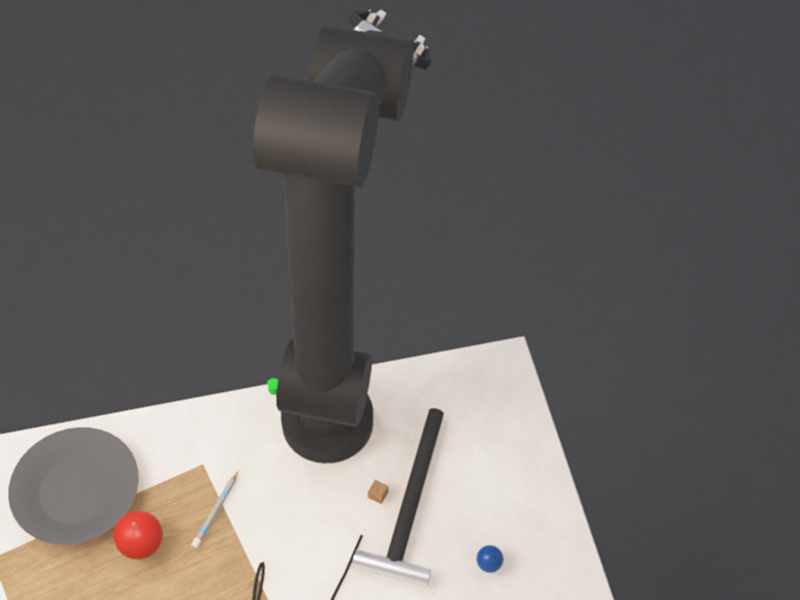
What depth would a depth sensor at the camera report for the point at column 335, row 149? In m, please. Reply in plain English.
Measured from the camera, the point at column 335, row 149 is 1.30 metres away.
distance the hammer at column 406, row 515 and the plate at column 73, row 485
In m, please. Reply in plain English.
Taking depth into account, the hammer at column 406, row 515 and the plate at column 73, row 485 are 0.50 metres apart.
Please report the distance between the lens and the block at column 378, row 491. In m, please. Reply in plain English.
From the viewpoint of this photo, the block at column 378, row 491 is 1.77 metres away.
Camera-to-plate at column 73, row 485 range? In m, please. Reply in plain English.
The distance between the lens and the plate at column 73, row 485 is 1.78 metres.
